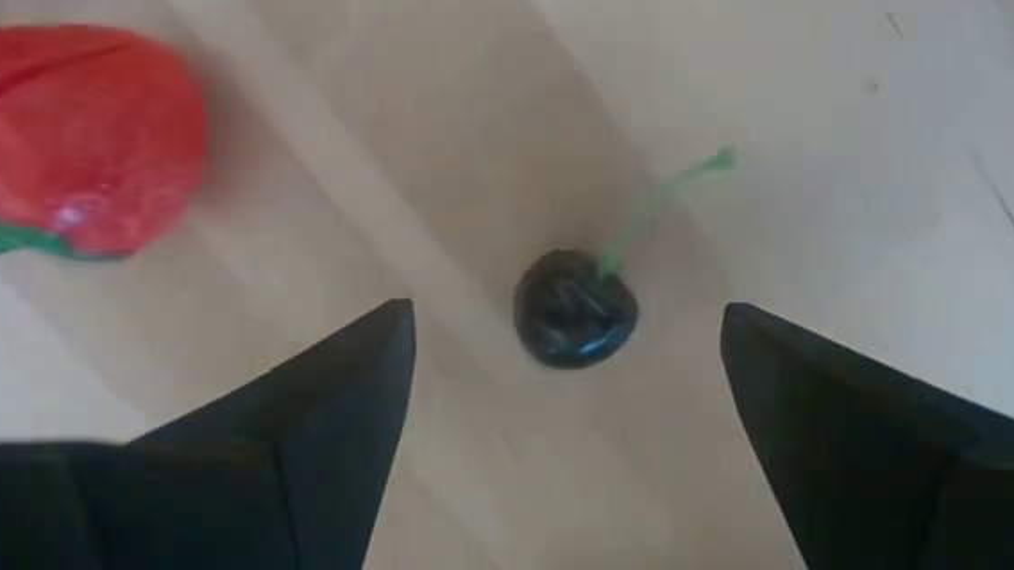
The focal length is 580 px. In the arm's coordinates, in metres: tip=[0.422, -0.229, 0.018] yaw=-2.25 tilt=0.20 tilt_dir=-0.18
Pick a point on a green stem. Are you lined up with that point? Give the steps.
Green stem: pixel (644, 217)
Spot straight below the gripper: (569, 337)
Gap right in the picture: about 0.014 m
Gap up in the picture: about 0.022 m
Picture right, in the arm's axes = (cos(yaw), sin(yaw)) = (cos(-2.25), sin(-2.25)) = (-0.628, -0.778)
Picture up, in the arm's axes = (-sin(yaw), cos(yaw)) = (0.778, -0.628)
Move = gap right * picture right + gap up * picture up = 0.014 * (-0.628, -0.778) + 0.022 * (0.778, -0.628) = (0.008, -0.025) m
New position = tip + move = (0.422, -0.229) + (0.008, -0.025) = (0.430, -0.254) m
Distance to move = sqrt(0.008^2 + (-0.025)^2) = 0.026 m
Lined up (within 0.02 m)? 0.026 >= 0.02, so no
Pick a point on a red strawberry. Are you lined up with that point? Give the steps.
Red strawberry: pixel (68, 138)
Spot straight below the gripper: (569, 337)
Gap right in the picture: about -0.083 m
Gap up in the picture: about 0.038 m
Picture right, in the arm's axes = (cos(yaw), sin(yaw)) = (cos(-2.25), sin(-2.25)) = (-0.628, -0.778)
Picture up, in the arm's axes = (-sin(yaw), cos(yaw)) = (0.778, -0.628)
Move = gap right * picture right + gap up * picture up = -0.083 * (-0.628, -0.778) + 0.038 * (0.778, -0.628) = (0.082, 0.041) m
New position = tip + move = (0.422, -0.229) + (0.082, 0.041) = (0.504, -0.188) m
Distance to move = sqrt(0.082^2 + 0.041^2) = 0.092 m
Lined up (within 0.02 m)? 0.092 >= 0.02, so no
